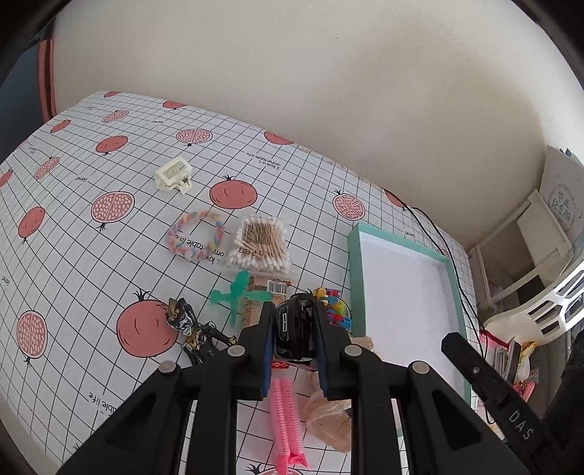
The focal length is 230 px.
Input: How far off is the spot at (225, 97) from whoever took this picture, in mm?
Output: 455 mm.
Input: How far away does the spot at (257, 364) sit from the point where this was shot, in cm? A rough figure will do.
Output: 7 cm.
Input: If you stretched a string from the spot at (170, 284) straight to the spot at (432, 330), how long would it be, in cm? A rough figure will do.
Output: 38 cm.
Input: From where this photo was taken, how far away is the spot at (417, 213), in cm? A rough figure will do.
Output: 46 cm.
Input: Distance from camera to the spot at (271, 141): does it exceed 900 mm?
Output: No.
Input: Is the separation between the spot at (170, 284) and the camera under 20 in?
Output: Yes.
